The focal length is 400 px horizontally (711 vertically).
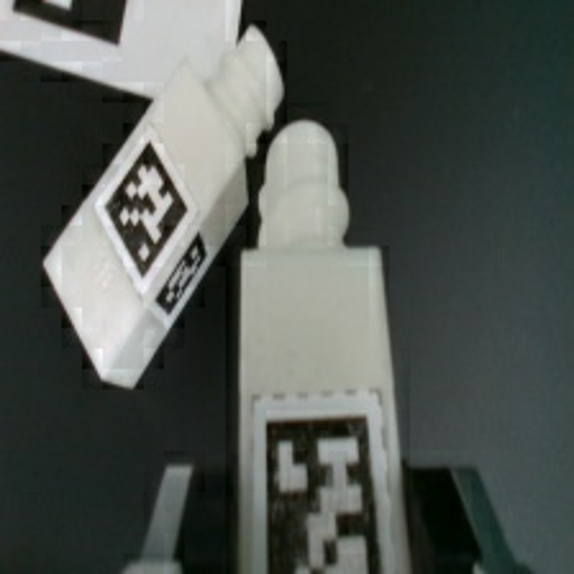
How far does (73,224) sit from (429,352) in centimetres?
13.5

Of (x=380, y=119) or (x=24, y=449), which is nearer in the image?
(x=24, y=449)

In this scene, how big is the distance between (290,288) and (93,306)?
3.16 inches

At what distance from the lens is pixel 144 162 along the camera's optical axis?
13.8 cm

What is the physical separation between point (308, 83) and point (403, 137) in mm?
44

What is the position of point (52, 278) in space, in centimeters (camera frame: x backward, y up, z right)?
(-13.2, 0.1, -7.7)

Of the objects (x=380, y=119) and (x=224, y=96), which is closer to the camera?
(x=224, y=96)

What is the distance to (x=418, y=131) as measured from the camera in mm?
178

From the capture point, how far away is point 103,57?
0.569 feet

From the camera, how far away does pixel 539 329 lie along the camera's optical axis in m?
0.170

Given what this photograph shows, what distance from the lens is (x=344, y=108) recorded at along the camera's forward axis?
0.178 metres

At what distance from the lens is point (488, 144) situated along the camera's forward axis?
0.180 meters

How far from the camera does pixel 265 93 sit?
0.153 metres

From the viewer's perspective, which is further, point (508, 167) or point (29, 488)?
point (508, 167)

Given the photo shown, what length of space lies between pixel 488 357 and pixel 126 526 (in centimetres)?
14.7

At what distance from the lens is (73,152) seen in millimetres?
168

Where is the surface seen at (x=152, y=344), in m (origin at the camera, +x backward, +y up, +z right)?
(-0.152, -0.013, -0.052)

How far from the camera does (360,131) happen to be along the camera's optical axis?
0.177 m

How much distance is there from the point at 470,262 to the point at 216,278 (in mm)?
107

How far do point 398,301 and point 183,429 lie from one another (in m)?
0.091

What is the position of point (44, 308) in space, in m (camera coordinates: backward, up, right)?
(-0.159, -0.006, -0.096)
